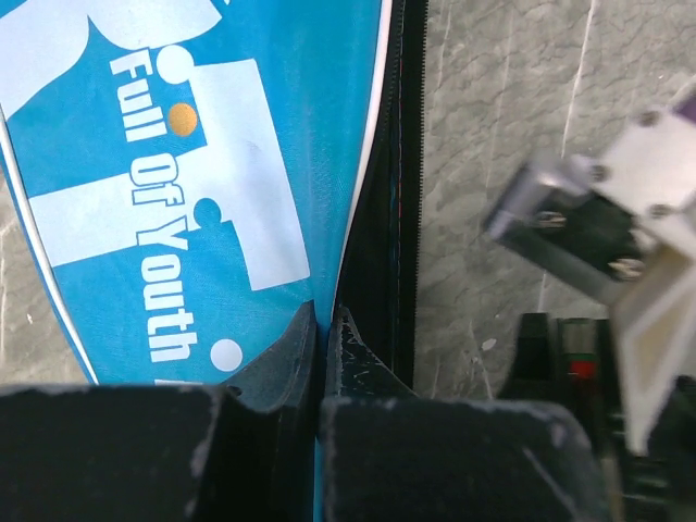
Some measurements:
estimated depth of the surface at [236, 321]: 7 inches.
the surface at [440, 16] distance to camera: 8 inches.
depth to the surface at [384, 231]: 8 inches.
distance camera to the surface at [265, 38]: 7 inches.
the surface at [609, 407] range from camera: 5 inches.
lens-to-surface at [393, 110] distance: 8 inches.
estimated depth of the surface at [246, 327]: 7 inches.
